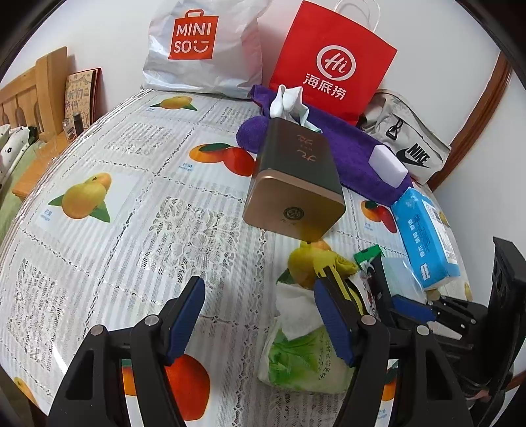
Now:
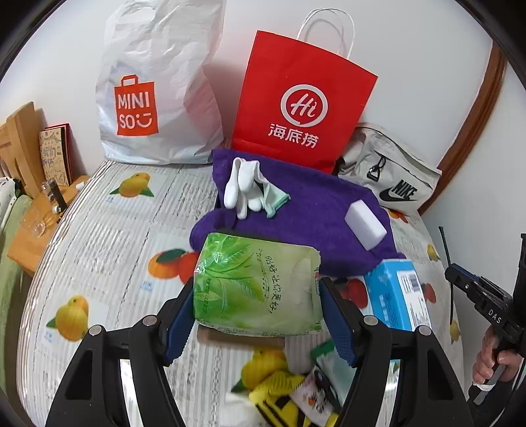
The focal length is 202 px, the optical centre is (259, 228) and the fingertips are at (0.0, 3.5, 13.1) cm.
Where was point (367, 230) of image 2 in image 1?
[391, 166]
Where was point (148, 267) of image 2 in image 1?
[190, 153]
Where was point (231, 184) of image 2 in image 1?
[278, 100]
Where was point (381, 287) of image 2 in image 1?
[409, 211]
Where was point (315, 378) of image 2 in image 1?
[367, 278]
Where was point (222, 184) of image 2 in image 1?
[266, 102]
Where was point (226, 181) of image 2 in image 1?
[271, 100]
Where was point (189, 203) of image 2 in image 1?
[231, 119]
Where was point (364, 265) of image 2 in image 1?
[389, 196]
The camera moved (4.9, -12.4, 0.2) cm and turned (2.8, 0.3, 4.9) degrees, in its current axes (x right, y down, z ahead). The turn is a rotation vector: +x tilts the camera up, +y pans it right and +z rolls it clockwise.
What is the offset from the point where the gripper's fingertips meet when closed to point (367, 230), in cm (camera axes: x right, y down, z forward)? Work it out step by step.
In image 1: (391, 166)
Lens distortion: too large to triangulate
Depth ≈ 31.6 cm
Right of the camera ≈ 18.8 cm
Down from the camera ≈ 0.3 cm
Offset = (right, down, depth) - fingertips = (18.8, 0.3, 31.6) - (0.0, 3.5, 13.1) = (18.8, -3.2, 18.5) cm
Between the fingers? no
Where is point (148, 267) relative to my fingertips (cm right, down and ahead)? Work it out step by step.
In image 1: (190, 153)
Lens distortion: too large to triangulate
Depth ≈ 22.7 cm
Right of the camera ≈ -14.2 cm
Down from the camera ≈ 5.0 cm
Offset = (right, down, depth) - fingertips = (-14.2, 5.0, 22.7) - (0.0, 3.5, 13.1) = (-14.2, 1.5, 9.6) cm
Between the fingers? no
